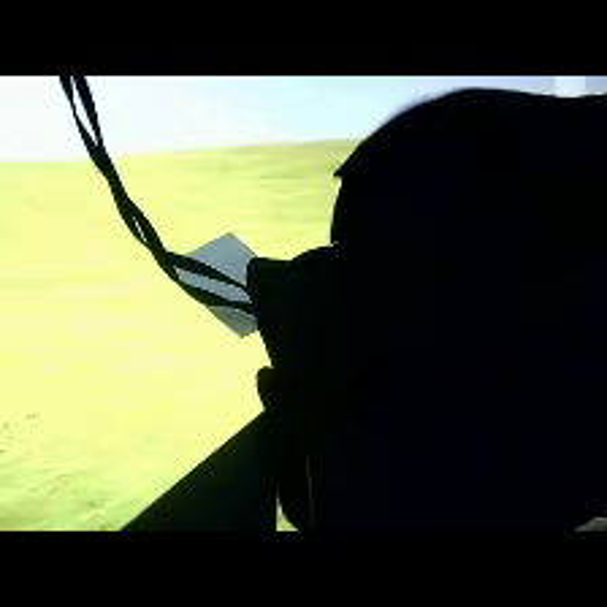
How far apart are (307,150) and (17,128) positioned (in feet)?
0.597

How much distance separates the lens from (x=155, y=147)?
41.1cm

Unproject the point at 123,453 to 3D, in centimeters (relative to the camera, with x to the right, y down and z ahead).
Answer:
(-9.7, 8.5, 39.6)

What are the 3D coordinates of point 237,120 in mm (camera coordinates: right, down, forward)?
(-30, -127, 426)

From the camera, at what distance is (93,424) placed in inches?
15.51

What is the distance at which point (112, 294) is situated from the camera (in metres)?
0.402

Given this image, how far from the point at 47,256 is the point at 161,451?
5.42 inches

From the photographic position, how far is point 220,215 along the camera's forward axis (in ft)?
1.374

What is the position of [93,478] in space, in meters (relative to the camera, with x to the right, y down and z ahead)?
(-0.114, 0.098, 0.391)

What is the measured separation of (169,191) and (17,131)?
3.77 inches

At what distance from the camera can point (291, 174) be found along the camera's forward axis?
0.433 meters

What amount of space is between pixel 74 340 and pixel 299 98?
21.6 cm

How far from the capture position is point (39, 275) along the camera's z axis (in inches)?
15.43

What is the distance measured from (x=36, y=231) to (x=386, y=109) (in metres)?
0.247

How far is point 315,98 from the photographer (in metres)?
0.441

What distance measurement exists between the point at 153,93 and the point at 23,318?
0.161 m

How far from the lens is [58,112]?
39.7 cm

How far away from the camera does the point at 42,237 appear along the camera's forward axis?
393mm
